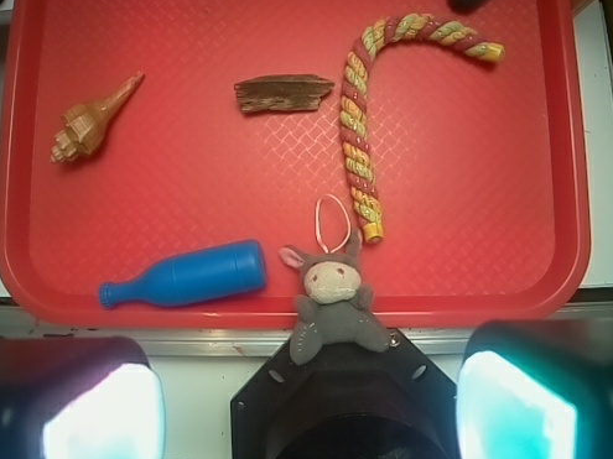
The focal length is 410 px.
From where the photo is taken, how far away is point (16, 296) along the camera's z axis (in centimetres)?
26.8

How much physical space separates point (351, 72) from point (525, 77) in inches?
4.99

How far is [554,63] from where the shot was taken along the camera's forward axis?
0.912 ft

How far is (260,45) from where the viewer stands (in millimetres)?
283

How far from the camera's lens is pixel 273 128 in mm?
281

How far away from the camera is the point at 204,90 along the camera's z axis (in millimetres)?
282

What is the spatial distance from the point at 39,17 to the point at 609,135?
0.431m

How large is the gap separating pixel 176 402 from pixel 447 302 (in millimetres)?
195

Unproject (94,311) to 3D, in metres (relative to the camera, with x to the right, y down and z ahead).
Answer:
(-0.143, 0.056, 0.270)

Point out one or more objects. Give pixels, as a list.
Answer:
- twisted rope [357, 130]

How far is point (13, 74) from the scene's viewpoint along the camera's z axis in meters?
0.273

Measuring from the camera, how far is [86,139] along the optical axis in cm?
26.2

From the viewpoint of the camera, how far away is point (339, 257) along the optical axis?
0.877ft

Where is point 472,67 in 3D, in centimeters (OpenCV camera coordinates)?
(11.8, -11.5, 28.2)

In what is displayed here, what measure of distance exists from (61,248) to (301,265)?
6.70 inches
